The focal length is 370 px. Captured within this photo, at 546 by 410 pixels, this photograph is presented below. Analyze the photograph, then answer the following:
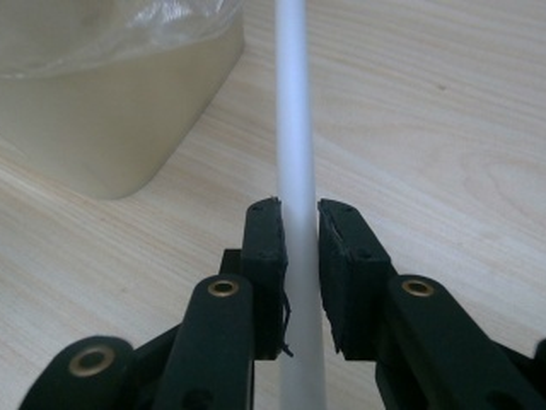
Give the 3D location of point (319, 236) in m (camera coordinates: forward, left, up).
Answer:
(0.101, -0.013, -0.009)

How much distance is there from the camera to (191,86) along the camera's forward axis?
18.3 cm

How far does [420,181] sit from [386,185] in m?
0.017

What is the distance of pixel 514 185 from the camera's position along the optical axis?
0.182 m

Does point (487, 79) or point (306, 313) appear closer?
point (306, 313)

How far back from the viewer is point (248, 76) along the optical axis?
0.716 ft

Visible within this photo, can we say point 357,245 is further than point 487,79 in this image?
No

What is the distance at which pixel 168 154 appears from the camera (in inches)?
7.53

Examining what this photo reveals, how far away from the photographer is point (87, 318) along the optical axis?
6.29 inches

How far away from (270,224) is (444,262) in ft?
0.363

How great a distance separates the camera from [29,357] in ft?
0.503

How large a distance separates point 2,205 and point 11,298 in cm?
5.0

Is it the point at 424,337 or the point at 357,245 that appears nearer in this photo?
the point at 424,337

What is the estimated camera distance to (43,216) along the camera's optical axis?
7.18 inches

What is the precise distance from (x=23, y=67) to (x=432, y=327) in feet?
0.397

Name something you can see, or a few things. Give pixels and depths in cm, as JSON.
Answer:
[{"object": "thin white straw", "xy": [294, 128], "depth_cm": 12.2}]

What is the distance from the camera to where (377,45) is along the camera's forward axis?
22.6cm

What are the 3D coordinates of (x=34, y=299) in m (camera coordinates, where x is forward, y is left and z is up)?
(0.164, 0.107, -0.043)
